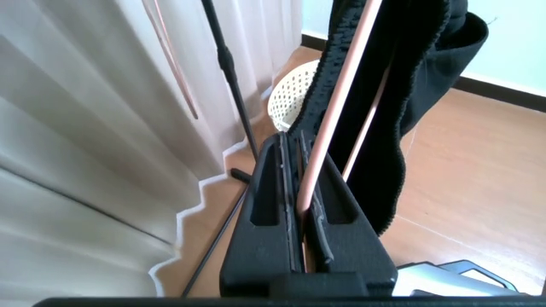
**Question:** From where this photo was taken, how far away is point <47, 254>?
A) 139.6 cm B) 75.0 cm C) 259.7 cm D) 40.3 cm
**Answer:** B

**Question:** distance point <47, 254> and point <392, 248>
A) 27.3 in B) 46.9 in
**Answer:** B

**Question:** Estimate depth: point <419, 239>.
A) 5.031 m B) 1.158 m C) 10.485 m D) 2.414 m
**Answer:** B

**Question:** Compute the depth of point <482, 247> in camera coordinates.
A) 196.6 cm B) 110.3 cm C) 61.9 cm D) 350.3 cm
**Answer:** B

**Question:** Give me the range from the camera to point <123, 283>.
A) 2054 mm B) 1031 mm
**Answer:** B

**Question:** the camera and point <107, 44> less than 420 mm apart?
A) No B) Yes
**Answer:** A

